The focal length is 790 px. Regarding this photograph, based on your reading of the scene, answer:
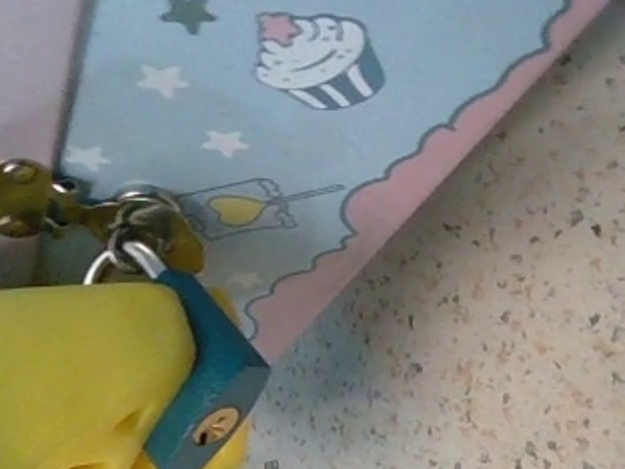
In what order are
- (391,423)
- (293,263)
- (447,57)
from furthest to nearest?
1. (391,423)
2. (293,263)
3. (447,57)

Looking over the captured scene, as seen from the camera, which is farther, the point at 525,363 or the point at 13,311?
the point at 525,363

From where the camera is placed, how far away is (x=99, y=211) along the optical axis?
0.130 metres

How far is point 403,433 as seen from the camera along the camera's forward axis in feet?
0.628

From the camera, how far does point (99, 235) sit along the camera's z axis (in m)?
0.132

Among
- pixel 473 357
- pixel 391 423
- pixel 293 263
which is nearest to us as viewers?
pixel 293 263

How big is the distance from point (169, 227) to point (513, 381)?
78 millimetres

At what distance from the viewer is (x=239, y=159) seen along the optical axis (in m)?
0.121

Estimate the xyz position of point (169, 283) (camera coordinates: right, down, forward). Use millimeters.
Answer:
(-23, 8, 124)

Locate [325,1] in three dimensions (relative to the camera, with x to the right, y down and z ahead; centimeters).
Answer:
(0.2, -2.8, 9.8)

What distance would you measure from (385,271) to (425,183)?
0.082 metres

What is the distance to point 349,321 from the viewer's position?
0.218m

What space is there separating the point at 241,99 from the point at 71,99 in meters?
0.024

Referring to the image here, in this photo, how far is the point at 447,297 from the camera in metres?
0.182

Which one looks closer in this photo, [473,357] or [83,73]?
[83,73]

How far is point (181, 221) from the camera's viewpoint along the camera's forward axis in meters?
0.131

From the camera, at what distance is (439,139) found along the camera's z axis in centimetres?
11.6

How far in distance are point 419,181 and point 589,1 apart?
1.50 inches

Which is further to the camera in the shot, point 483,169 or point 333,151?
point 483,169

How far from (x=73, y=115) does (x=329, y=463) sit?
5.58 inches

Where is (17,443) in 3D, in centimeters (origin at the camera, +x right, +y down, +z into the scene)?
(-4.1, 2.9, 10.7)

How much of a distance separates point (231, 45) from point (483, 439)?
10.5 cm

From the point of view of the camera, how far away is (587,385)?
0.143 m
